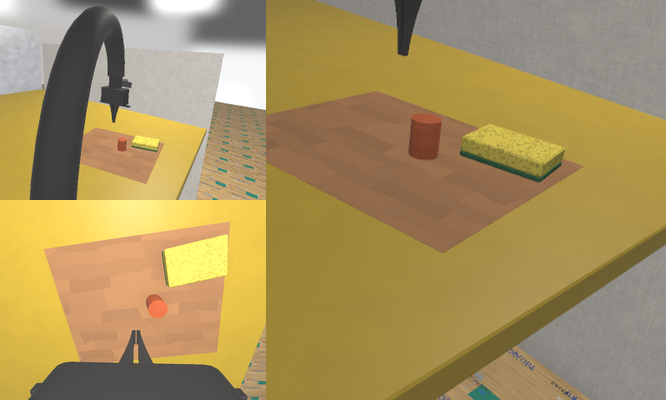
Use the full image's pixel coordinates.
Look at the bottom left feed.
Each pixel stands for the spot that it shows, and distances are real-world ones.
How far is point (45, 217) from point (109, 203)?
4.66 inches

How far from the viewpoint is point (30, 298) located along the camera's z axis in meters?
0.247

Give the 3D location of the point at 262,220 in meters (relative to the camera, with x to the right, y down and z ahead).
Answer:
(0.231, -0.141, 0.199)

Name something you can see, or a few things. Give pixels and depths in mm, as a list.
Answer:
- cylinder (156, 306): 201 mm
- sponge (195, 261): 197 mm

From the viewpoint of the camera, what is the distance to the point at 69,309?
0.827 ft

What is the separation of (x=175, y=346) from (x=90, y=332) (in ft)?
0.688

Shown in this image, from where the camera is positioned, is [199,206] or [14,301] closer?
[199,206]

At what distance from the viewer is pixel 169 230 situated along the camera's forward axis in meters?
0.205

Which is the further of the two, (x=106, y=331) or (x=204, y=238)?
(x=106, y=331)

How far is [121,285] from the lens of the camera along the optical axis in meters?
0.235

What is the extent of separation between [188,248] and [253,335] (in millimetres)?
268

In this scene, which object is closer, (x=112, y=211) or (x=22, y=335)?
(x=112, y=211)

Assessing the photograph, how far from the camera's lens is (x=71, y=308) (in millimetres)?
251

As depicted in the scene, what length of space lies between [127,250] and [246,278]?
24.7 centimetres

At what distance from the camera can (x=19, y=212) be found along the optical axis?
0.201m

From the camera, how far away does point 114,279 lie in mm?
232

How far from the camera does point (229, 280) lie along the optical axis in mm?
229

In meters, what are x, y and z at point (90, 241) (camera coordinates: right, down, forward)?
(-0.081, -0.111, 0.212)
